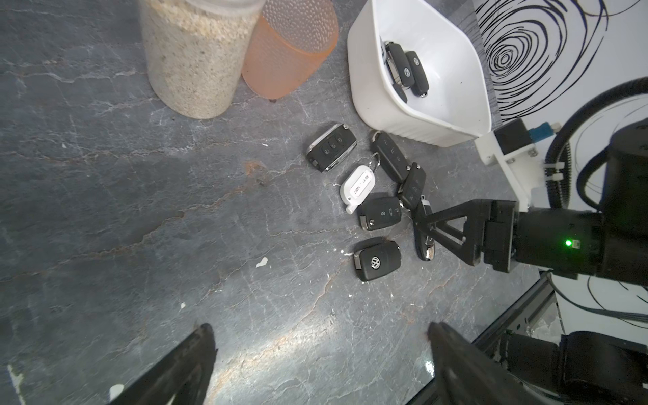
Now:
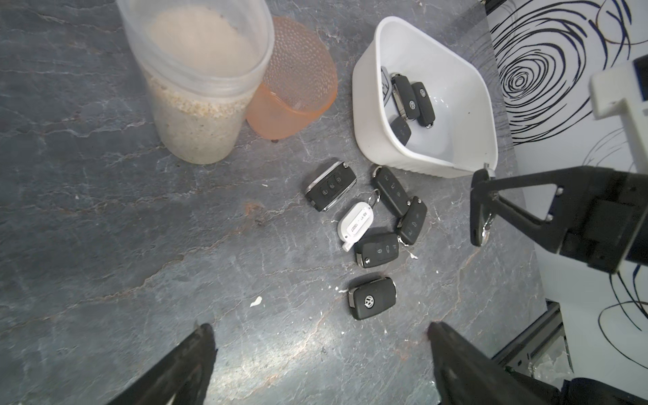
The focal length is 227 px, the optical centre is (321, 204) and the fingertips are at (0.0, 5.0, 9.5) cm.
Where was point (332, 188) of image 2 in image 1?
[334, 148]
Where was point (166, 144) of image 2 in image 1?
[160, 92]
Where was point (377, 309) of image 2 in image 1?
[383, 271]
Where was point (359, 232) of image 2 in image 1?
[362, 195]
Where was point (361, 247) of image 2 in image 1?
[365, 209]
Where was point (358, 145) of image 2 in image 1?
[357, 109]
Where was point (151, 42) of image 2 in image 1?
out of view
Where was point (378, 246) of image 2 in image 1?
[381, 209]
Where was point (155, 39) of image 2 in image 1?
out of view
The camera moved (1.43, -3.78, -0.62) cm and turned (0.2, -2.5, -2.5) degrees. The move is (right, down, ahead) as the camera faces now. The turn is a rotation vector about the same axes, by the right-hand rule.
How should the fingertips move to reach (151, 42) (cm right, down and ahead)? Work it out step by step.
Same point in image 1: out of view, so can't triangulate
Depth ≈ 9.0 cm
Right of the camera ≈ -6.8 cm
Down from the camera ≈ -6.1 cm
Offset = (right, down, depth) − fingertips = (-6.8, -6.1, 9.0) − (0.0, 5.0, 9.5) = (-6.8, -11.1, -0.5) cm
Between the fingers? no
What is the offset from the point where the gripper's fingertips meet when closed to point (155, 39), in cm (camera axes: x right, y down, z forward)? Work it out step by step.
Same point in image 1: out of view, so can't triangulate
Depth ≈ 9.1 cm
Right of the camera ≈ -6.7 cm
Down from the camera ≈ -6.2 cm
Offset = (right, down, depth) − fingertips = (-6.7, -6.2, 9.1) − (0.0, 5.0, 9.5) = (-6.7, -11.2, -0.4) cm
Between the fingers? no
